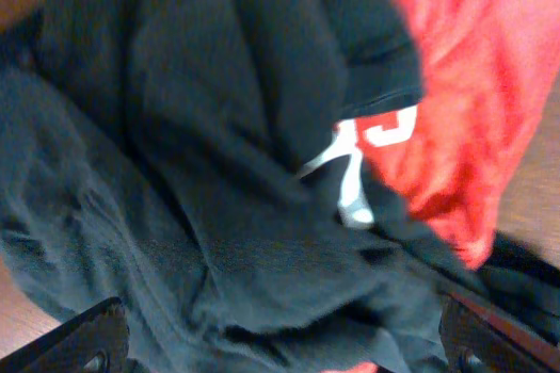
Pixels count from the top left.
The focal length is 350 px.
Which way is the black cloth at column 147, row 142 from the hand, and how far along each of the hand's axes?
A: left by 6cm / down by 3cm / forward by 7cm B: left by 6cm / up by 3cm / forward by 7cm C: right by 6cm / up by 3cm / forward by 7cm D: right by 6cm / down by 3cm / forward by 7cm
Answer: B
Quick one: in the hand's frame, is the red cloth at column 493, row 43 up or down from the tool line, and how far?
A: up by 6cm B: down by 6cm
Answer: A
Which direction, left or right, aligns the end effector with the red cloth at column 493, row 43?
A: right B: left
Answer: A
Estimate how much forward motion is left before the fingertips draw level with the red cloth at column 493, row 43.
A: 7cm B: 15cm
Answer: B
